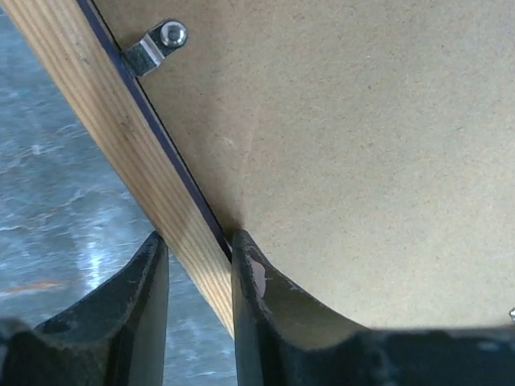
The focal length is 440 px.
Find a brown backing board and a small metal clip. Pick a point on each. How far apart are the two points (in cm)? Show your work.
Brown backing board: pixel (386, 95), depth ~ 13.1 cm
Small metal clip: pixel (164, 39), depth ~ 11.6 cm
Gap in the image plane ~ 6.7 cm
Depth gap = 13.1 - 11.6 = 1.5 cm
Total distance = sqrt(gap in the image plane**2 + depth gap**2) = sqrt(6.7**2 + 1.5**2) = 6.9 cm
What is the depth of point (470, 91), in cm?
13.2
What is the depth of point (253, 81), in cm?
12.6
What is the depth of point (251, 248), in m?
0.123
